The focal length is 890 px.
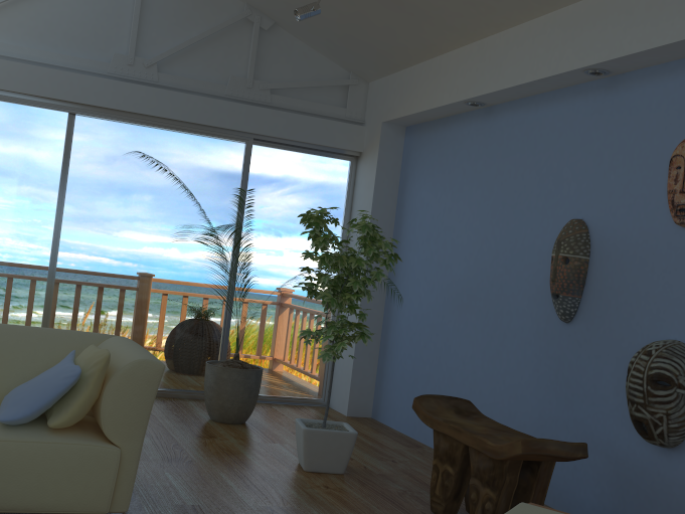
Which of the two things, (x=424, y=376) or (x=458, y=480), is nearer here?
(x=458, y=480)

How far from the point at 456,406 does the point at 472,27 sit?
2283 millimetres

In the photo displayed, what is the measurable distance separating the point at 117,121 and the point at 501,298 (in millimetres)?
3000

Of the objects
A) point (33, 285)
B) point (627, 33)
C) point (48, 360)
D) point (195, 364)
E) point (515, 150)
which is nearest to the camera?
point (48, 360)

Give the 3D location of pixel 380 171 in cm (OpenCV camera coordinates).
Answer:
(28, -64, 665)

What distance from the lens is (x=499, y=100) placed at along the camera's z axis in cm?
538

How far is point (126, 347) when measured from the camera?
3638 millimetres

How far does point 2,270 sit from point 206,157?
1.63m

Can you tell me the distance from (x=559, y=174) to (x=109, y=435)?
2.77 metres

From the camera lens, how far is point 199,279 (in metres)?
6.56

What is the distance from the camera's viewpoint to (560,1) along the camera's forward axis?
15.0 feet

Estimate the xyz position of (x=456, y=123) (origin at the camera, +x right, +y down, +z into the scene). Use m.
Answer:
(0.76, -0.90, 5.98)

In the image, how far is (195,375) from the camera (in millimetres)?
6565

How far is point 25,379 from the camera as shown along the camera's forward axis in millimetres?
3761

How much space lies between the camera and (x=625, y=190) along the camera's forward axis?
4303 millimetres

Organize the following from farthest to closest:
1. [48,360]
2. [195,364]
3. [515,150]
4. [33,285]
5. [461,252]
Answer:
[195,364], [33,285], [461,252], [515,150], [48,360]

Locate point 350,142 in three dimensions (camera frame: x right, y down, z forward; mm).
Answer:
(62, -886, 6884)

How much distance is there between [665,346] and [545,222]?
124 centimetres

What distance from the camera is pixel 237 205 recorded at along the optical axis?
6.09 meters

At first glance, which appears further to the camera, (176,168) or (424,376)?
(176,168)

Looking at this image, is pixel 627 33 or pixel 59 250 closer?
pixel 627 33

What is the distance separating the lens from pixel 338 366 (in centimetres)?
688

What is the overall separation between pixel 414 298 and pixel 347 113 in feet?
5.33
